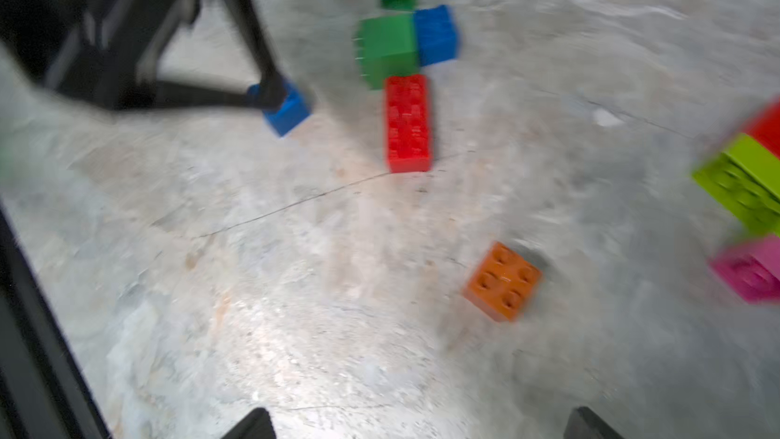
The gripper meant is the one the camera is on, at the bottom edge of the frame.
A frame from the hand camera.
the orange square brick seen at (505, 279) horizontal side vs hand: right
horizontal and vertical end effector correction for the blue lego brick seen at (436, 32): 0.6 in right, 4.6 in up
the orange square brick seen at (505, 279) ahead of fingertips along the gripper's axis: 3.6 in
